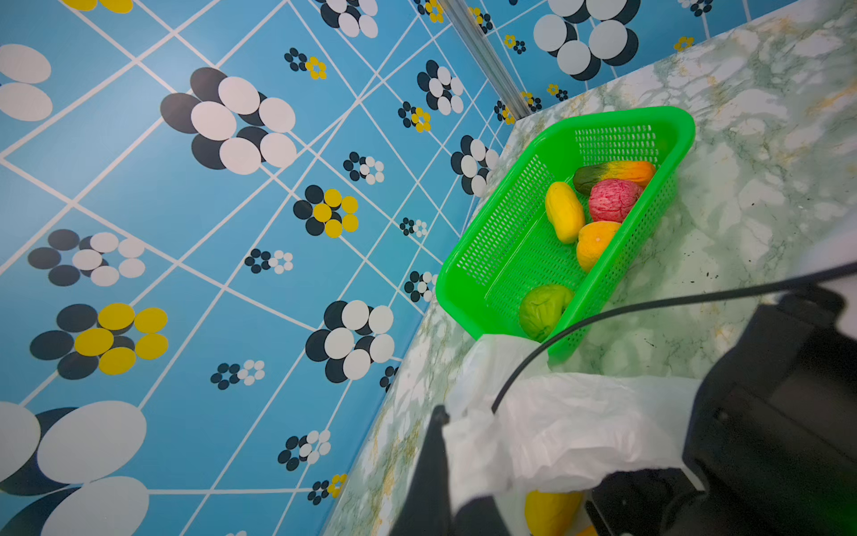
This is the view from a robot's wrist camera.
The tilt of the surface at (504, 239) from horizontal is 80 deg.
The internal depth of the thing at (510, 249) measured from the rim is 0.092 meters.
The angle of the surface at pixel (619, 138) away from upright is 13 deg.
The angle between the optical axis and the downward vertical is 60 deg.
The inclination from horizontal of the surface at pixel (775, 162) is 0 deg.
